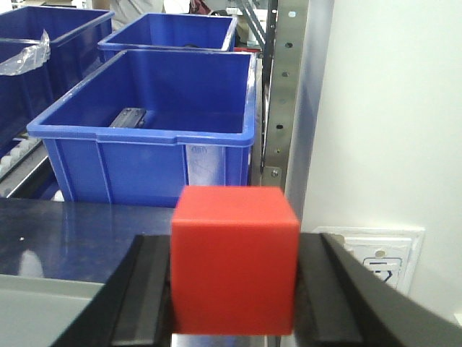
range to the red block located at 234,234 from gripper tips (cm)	3.6
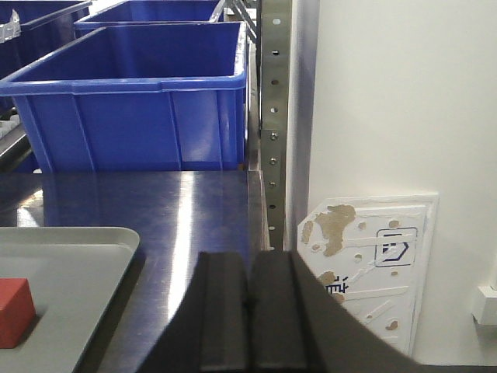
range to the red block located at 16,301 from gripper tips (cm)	23.4
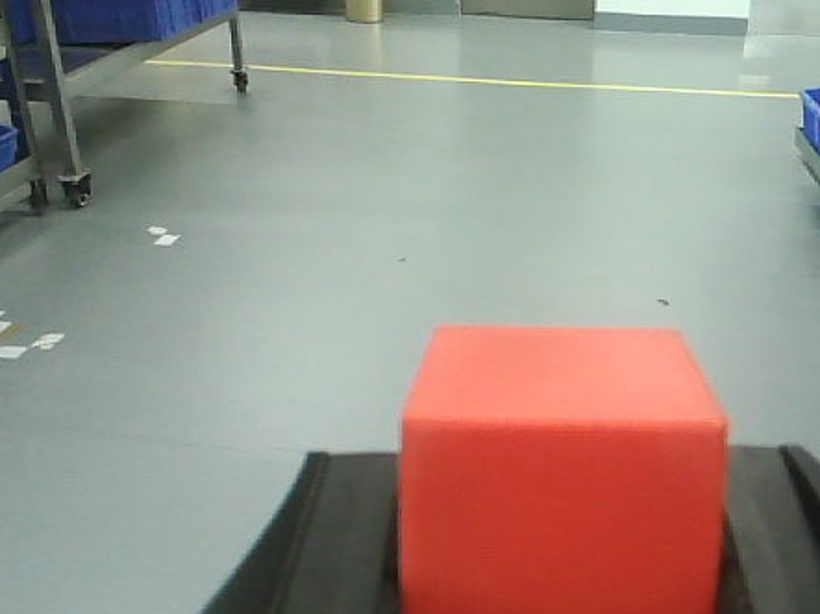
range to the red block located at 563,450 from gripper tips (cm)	2.9
